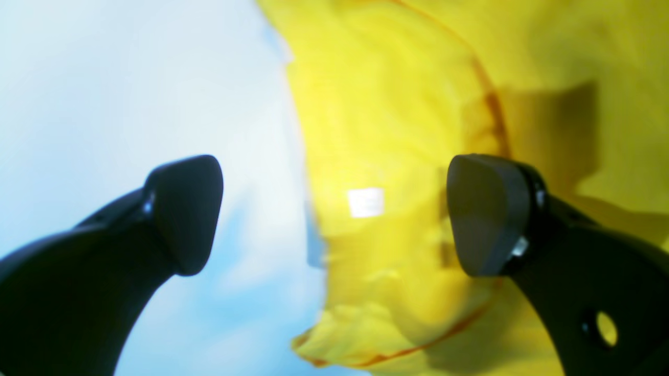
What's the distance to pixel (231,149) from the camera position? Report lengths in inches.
5.9
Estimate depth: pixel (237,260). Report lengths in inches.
7.1
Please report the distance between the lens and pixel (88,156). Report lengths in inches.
7.2
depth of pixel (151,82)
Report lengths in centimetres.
15.0
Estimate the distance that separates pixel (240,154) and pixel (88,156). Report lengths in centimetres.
11.7
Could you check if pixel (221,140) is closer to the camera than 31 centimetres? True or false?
True
